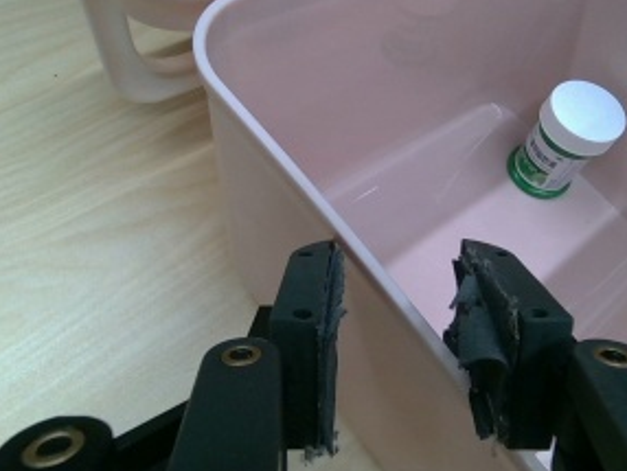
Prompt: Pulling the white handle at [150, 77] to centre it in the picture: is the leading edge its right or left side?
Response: right

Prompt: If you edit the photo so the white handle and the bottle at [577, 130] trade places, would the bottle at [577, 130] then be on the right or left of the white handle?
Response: left

